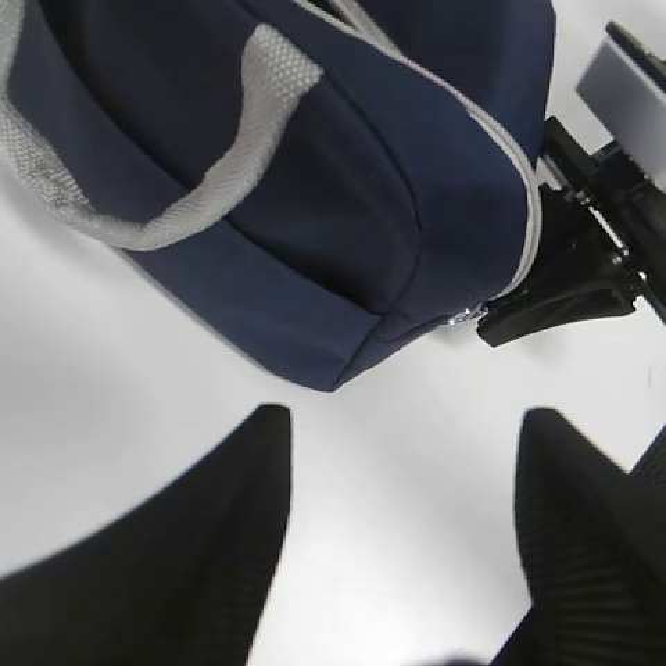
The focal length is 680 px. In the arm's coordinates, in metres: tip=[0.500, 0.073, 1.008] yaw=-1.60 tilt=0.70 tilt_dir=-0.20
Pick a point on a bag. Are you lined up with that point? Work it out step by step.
Bag: at (308, 167)
Spot straight below the gripper: (338, 517)
Error right in the picture ≈ -0.022 m
Error up in the picture ≈ 0.094 m
Picture right, in the arm's axes = (cos(yaw), sin(yaw)) = (cos(-1.60), sin(-1.60)) = (-0.029, -1.000)
Picture up, in the arm's axes = (-sin(yaw), cos(yaw)) = (1.000, -0.029)
Move = error right × picture right + error up × picture up = -0.022 × (-0.029, -1.000) + 0.094 × (1.000, -0.029) = (0.095, 0.019) m
Goal = tip + move = (0.500, 0.073) + (0.095, 0.019) = (0.595, 0.092) m
Distance to move = √(0.095² + 0.019²) = 0.097 m
Lined up (within 0.02 m)? 0.097 ≥ 0.02, so no
